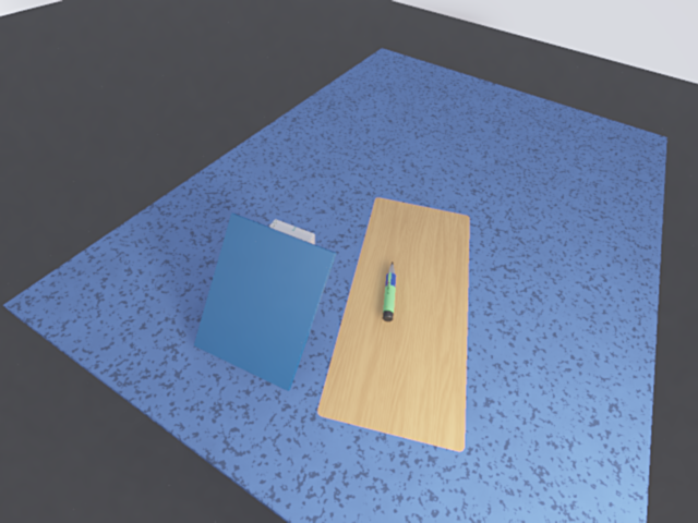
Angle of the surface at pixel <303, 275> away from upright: 41°
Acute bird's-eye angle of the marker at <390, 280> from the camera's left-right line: 82°
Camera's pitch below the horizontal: 50°
